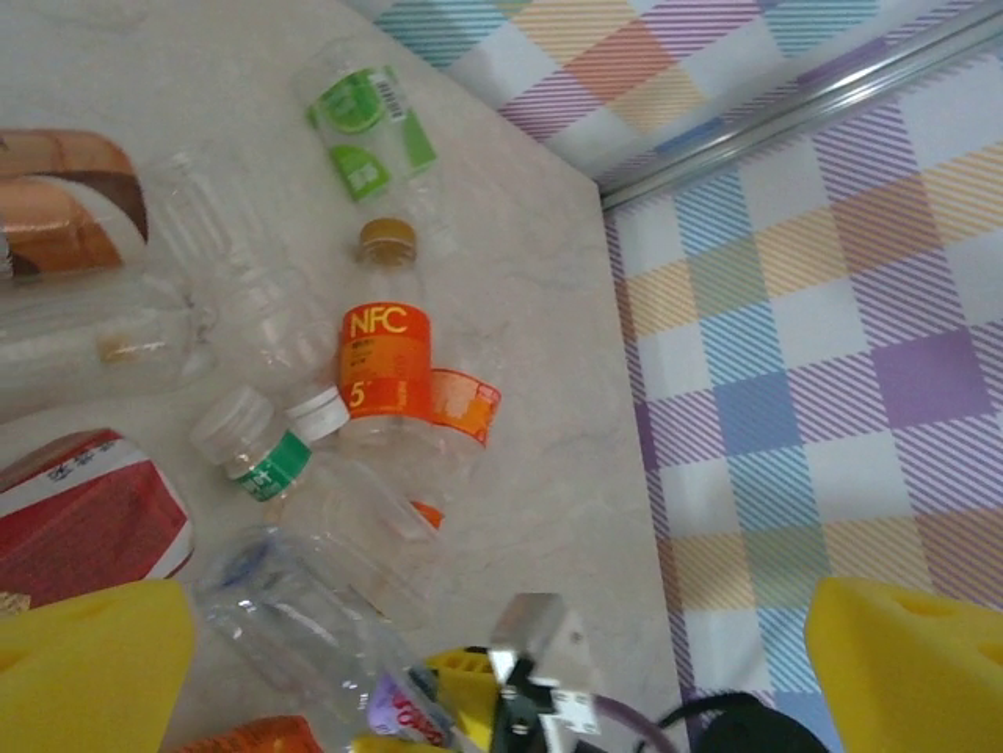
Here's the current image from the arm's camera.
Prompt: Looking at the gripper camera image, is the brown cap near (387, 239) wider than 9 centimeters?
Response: no

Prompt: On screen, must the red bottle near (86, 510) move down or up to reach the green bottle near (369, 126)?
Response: up

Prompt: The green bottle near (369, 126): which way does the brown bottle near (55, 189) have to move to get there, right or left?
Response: right

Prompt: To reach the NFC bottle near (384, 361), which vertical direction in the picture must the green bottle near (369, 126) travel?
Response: down

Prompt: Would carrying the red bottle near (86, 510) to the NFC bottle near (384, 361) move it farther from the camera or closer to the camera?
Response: farther

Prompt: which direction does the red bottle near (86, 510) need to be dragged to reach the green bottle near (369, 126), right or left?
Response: right

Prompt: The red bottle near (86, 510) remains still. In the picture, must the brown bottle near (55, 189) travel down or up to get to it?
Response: down

